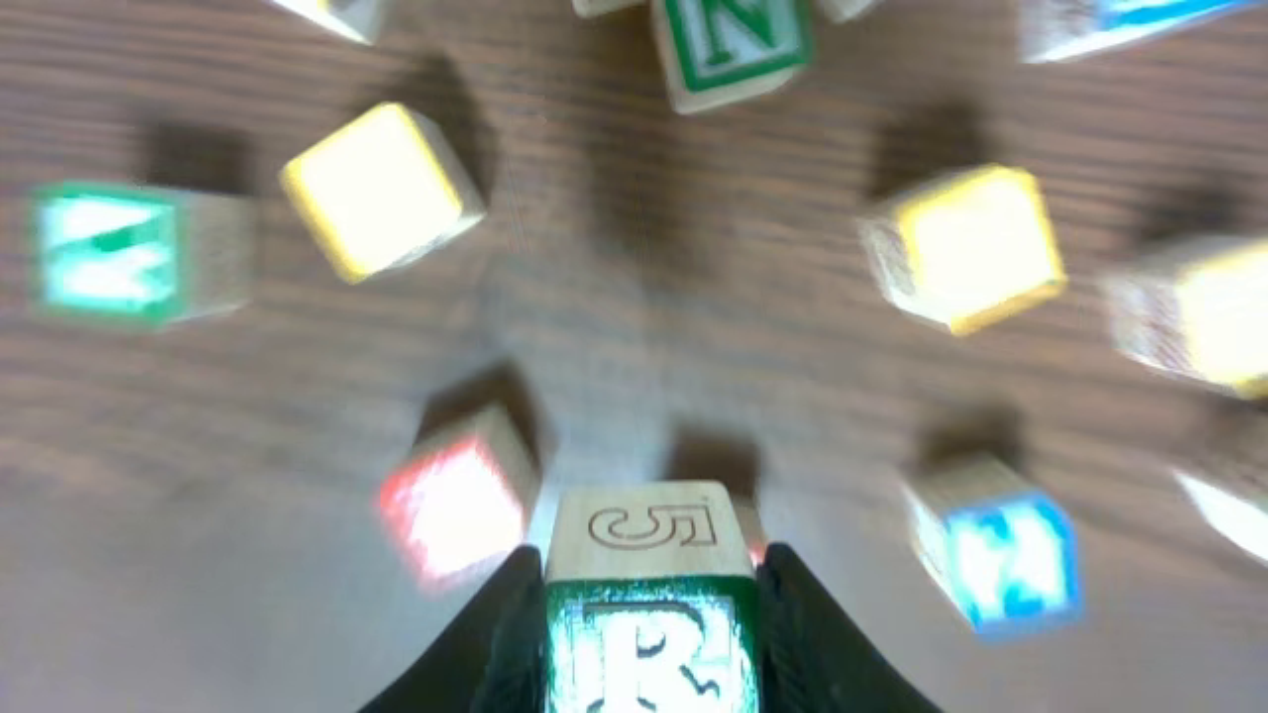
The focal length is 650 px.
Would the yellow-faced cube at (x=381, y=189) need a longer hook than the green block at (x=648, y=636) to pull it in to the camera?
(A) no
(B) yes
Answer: B
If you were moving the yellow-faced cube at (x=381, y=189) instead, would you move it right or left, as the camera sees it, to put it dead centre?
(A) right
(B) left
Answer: A
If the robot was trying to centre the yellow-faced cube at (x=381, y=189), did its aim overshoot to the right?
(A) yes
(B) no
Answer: A
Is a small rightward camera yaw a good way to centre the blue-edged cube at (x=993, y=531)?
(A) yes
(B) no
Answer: A
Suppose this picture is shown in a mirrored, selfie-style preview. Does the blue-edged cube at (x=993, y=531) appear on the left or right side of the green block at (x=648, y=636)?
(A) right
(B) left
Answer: B
